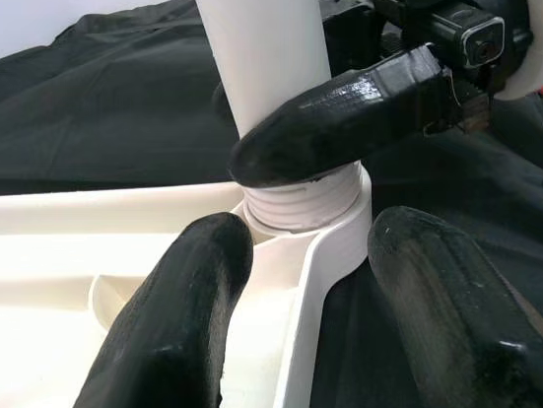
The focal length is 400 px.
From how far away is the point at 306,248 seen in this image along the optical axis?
0.149m

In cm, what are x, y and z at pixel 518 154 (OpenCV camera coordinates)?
(12.1, -2.4, 19.4)

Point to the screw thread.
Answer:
[304, 202]

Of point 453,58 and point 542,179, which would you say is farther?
point 542,179

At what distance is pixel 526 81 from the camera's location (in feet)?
0.439

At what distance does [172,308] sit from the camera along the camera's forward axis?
0.061 metres

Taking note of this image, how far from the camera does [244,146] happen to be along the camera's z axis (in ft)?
0.431

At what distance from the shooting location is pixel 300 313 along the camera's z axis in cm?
12.6

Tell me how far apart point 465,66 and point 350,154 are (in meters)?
0.042

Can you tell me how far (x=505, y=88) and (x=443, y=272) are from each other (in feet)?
0.339

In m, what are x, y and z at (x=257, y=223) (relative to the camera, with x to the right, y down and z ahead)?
(-0.006, 0.008, 0.157)

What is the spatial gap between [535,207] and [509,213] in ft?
0.033

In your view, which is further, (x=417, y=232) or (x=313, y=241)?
(x=313, y=241)

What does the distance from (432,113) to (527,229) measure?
0.081 m

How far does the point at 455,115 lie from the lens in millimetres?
129

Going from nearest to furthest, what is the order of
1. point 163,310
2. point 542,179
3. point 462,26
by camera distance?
1. point 163,310
2. point 462,26
3. point 542,179

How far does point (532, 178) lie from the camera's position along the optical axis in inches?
7.06

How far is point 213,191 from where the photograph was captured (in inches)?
7.09
